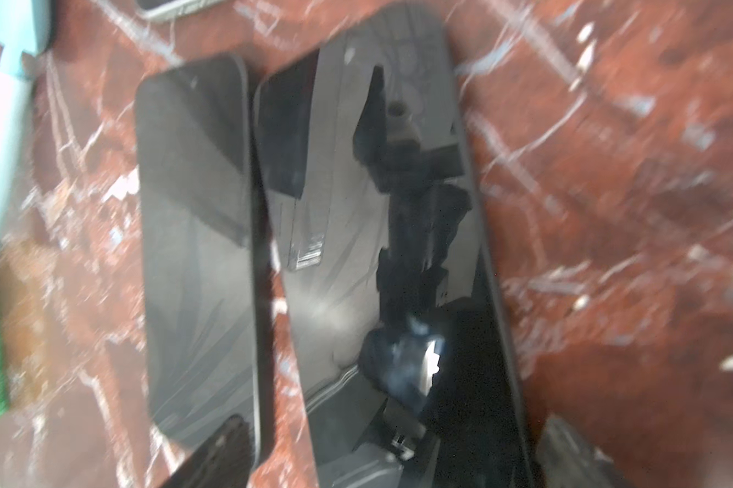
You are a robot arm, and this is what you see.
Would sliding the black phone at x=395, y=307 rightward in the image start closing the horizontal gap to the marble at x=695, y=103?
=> yes
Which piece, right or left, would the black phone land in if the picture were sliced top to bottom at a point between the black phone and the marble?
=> left
